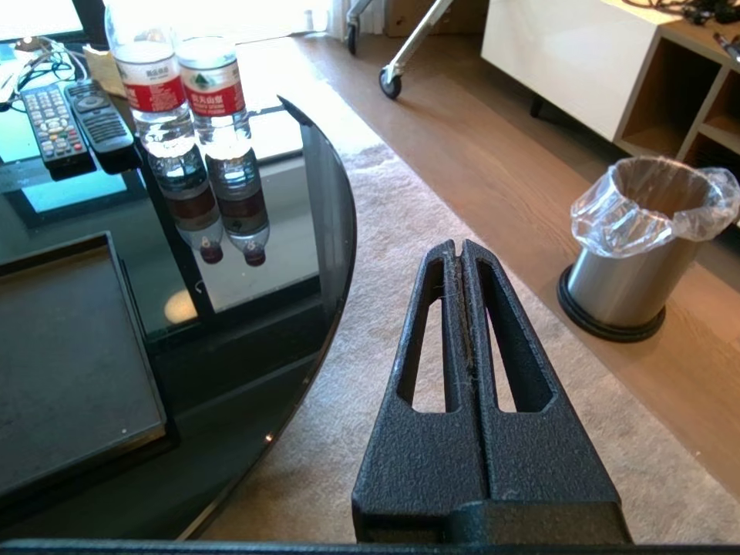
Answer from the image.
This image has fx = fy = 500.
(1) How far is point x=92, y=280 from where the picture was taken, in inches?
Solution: 17.9
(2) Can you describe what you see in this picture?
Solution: A black gripper points out over a pale rug beside a glossy black table holding two water bottles, two remote controls and a dark tray, with a lined metal trash bin standing on the wooden floor to the right.
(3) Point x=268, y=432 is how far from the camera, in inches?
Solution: 14.5
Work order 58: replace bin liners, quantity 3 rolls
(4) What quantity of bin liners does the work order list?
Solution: 3 rolls
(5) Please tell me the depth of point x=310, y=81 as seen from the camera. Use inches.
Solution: 68.6
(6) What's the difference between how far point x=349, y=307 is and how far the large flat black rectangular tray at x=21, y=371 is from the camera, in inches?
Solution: 25.6
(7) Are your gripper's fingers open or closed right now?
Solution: The gripper is closed.
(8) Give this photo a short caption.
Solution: Gripper beside a glossy black table
